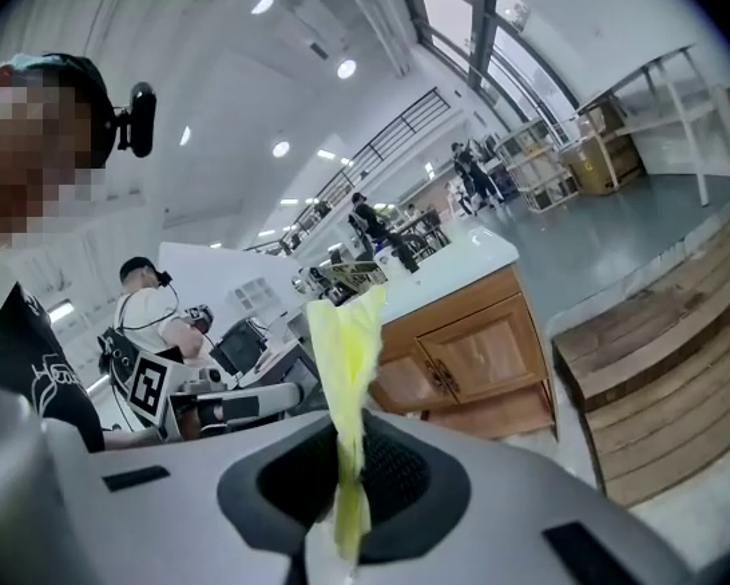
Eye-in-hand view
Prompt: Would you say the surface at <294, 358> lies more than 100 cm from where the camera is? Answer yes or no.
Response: Yes

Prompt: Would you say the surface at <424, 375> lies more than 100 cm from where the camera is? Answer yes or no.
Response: No

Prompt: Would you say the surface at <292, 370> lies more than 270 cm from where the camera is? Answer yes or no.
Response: No

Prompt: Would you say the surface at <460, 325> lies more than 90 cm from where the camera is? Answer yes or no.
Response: No

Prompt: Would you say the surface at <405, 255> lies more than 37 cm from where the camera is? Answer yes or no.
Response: Yes

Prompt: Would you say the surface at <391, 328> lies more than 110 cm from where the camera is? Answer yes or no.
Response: No

